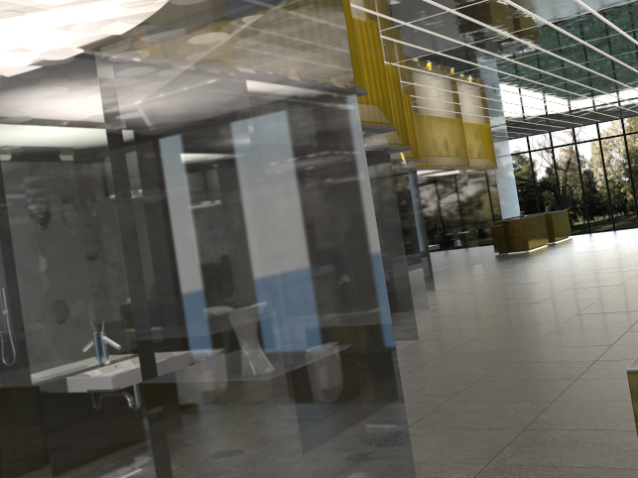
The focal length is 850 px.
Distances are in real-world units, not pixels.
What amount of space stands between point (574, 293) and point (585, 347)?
7.77 m

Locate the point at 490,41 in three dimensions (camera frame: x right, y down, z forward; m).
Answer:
(3.75, -4.45, 19.93)

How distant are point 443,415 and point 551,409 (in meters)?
1.11

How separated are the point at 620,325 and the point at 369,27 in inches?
259

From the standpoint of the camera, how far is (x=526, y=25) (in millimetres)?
18847

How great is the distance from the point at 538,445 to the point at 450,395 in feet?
8.75

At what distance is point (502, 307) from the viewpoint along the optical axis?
1953cm

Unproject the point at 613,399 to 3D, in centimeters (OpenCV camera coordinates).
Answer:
(306, 170, 979)

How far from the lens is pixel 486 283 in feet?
86.7

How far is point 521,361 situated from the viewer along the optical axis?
499 inches

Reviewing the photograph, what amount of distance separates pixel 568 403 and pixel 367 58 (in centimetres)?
770

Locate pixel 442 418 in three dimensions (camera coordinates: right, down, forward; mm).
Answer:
(1285, 1963, 9681)

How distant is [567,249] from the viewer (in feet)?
125

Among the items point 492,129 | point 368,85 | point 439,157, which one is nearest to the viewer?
point 368,85

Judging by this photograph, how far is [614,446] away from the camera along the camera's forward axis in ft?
26.2

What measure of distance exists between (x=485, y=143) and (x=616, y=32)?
1741 cm

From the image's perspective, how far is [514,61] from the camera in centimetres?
2356

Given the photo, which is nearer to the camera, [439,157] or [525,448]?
[525,448]

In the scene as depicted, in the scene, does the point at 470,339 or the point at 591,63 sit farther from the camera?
the point at 591,63

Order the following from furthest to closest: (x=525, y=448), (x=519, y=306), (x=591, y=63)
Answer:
(x=591, y=63)
(x=519, y=306)
(x=525, y=448)

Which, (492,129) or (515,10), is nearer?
(515,10)

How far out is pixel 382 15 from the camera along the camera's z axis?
51.7ft

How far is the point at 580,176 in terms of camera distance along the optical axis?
1957 inches
